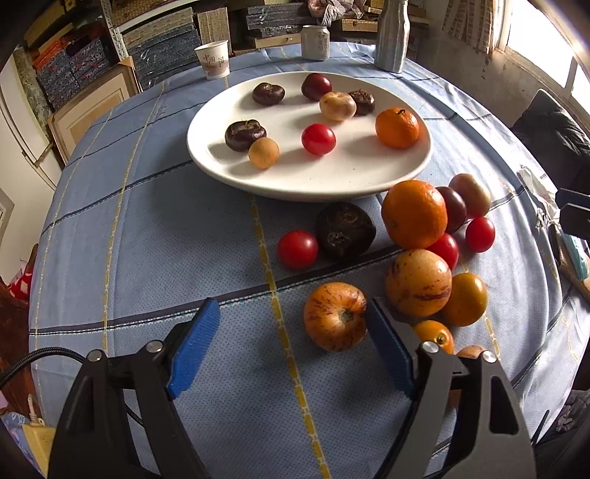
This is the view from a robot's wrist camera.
[request] need width of the cherry tomato at (x=298, y=247)
[reply] 2.6 centimeters
[request] Which one is closer up, the cherry tomato at (x=298, y=247) or the orange at (x=412, y=208)?
[reply] the orange
